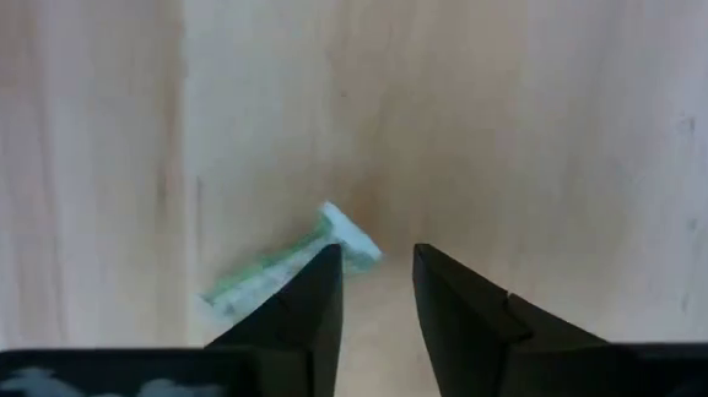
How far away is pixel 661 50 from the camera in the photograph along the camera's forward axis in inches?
3.75

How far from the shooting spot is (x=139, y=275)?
0.126 meters

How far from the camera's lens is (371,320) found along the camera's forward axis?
4.66 inches

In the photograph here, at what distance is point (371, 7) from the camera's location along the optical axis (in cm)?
10.2

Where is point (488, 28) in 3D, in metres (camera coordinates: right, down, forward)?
(0.033, -0.042, 0.099)

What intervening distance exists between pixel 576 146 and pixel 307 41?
0.245 ft

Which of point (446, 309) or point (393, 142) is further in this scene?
point (393, 142)

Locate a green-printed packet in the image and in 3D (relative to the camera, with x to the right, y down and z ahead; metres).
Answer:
(287, 261), at (-0.019, 0.018, 0.116)

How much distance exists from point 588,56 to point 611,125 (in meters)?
0.018

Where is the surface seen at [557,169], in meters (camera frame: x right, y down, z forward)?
(0.053, -0.007, 0.104)

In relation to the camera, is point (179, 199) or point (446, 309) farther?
point (179, 199)

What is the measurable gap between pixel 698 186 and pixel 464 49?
68mm

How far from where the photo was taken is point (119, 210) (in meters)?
0.122

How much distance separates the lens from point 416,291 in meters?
0.103

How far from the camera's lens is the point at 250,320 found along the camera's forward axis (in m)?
0.065

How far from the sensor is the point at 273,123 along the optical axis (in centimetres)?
11.1

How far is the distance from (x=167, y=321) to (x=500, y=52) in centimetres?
12.6

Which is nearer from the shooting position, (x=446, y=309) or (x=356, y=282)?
(x=446, y=309)
